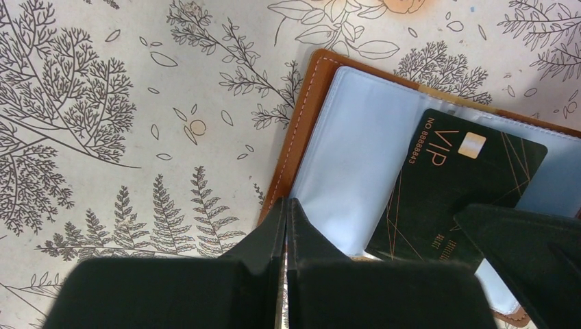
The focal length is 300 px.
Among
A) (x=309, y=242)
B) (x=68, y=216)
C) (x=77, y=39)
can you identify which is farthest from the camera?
(x=68, y=216)

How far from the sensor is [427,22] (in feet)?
0.452

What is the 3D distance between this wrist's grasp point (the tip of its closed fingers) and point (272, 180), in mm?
14

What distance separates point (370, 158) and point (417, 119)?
0.030 meters

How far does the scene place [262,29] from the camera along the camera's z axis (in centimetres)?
12.8

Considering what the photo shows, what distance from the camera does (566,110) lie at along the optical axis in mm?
164

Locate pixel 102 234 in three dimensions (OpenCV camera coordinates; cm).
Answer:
(-9.5, 3.3, 14.6)

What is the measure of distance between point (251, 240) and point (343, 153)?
75mm

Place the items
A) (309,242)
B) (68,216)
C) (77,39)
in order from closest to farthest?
(309,242) < (77,39) < (68,216)

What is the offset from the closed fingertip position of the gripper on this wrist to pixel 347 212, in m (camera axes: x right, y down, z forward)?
(0.032, 0.006, 0.012)

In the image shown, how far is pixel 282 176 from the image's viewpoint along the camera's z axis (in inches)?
5.82

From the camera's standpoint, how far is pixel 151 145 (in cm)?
13.6

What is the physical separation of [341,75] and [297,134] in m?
0.034

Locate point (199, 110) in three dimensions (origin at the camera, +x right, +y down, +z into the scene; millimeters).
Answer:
(-43, -26, 134)

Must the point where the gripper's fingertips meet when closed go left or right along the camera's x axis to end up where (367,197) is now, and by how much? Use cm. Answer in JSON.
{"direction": "right", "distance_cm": 4.3}

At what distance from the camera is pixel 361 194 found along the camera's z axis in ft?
0.522

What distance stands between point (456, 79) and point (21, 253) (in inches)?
9.16

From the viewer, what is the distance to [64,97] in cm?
12.4

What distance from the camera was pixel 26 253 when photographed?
5.62 inches

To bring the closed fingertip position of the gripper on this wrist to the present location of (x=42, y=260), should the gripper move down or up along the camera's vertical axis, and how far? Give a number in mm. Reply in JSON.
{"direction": "down", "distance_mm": 28}

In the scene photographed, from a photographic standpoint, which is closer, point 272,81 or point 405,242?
point 272,81

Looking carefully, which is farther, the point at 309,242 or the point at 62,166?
the point at 62,166

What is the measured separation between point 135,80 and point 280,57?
6.4cm

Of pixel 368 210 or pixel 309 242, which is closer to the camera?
pixel 309 242

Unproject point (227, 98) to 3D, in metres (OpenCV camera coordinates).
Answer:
(-0.030, -0.032, 0.135)

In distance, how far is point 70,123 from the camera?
12.8 centimetres

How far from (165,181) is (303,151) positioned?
0.069 metres
